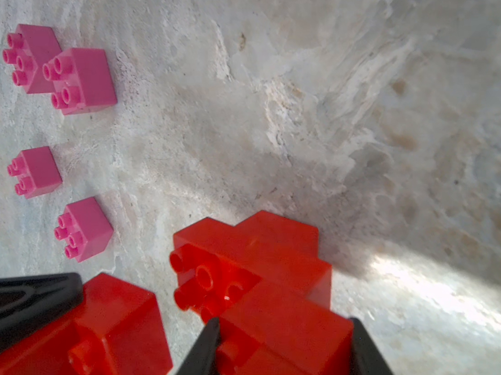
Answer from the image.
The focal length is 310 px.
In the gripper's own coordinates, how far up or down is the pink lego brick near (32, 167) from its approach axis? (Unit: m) The up/down offset of the pink lego brick near (32, 167) from the tool axis, in the gripper's own frame, is 0.027 m down.
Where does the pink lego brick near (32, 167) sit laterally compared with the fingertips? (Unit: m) Roughly 0.210 m to the left for the pink lego brick near (32, 167).
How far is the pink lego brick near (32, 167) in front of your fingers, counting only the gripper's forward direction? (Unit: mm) Still 153 mm.
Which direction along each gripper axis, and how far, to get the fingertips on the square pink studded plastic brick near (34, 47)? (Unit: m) In the gripper's frame, the offset from the fingertips to the square pink studded plastic brick near (34, 47) is 0.171 m to the left, 0.059 m up and 0.147 m forward.
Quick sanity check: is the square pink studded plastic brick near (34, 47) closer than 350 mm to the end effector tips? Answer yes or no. yes
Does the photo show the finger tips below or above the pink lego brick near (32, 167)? The finger tips appear below the pink lego brick near (32, 167) in the photo.
